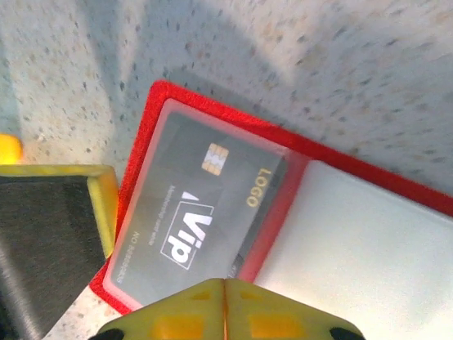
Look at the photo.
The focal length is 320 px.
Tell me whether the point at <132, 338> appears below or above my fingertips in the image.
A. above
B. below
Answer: B
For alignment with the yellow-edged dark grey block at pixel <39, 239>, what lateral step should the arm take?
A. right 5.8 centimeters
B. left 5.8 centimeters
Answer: B
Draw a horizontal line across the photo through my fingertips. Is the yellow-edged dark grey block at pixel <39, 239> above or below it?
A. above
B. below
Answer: A
